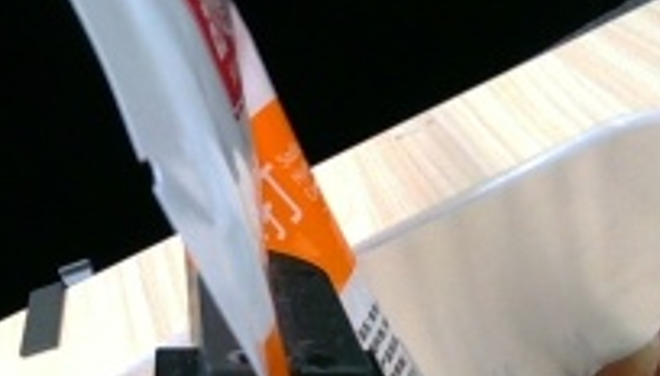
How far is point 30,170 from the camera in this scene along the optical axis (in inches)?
33.24

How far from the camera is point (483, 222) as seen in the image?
8.09 inches

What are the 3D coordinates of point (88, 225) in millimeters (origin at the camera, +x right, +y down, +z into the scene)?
(-329, 49, 925)

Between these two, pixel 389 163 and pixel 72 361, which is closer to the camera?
pixel 72 361

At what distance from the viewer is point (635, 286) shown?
0.243 metres

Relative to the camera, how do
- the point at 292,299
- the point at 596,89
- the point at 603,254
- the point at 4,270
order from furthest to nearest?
the point at 4,270, the point at 596,89, the point at 603,254, the point at 292,299

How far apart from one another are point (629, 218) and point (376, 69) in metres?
0.663

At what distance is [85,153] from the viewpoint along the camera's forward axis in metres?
0.857

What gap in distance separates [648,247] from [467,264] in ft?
0.197

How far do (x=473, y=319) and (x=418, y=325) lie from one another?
18 millimetres

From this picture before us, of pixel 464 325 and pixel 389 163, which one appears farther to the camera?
pixel 389 163

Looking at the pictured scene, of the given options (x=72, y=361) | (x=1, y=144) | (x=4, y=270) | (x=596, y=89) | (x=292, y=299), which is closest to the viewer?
(x=292, y=299)

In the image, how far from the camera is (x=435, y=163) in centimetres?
35.1

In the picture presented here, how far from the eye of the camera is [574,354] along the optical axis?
0.251 m

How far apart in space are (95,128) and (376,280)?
71.5cm

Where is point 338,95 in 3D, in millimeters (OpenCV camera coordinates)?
(5, -109, 872)

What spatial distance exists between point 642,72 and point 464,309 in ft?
0.625

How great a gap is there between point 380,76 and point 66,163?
0.399 meters

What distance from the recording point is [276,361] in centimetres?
7.9

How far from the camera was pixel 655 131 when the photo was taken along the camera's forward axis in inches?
8.12

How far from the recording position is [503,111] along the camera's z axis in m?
0.365

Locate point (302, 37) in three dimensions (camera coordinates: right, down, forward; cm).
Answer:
(-3.4, -16.6, 81.0)

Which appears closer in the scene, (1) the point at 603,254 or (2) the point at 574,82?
(1) the point at 603,254
